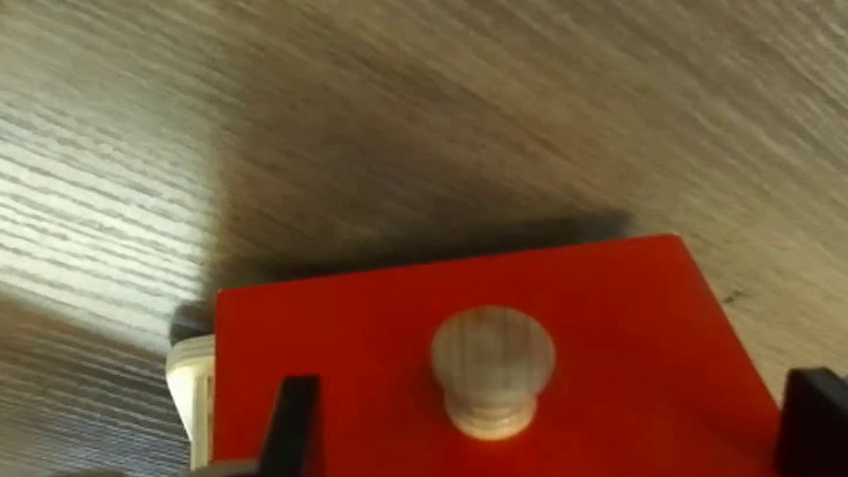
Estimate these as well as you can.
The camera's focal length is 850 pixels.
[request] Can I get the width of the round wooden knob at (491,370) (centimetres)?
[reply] 2.4 centimetres
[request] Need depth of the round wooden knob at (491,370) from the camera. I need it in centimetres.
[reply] 16.6 centimetres
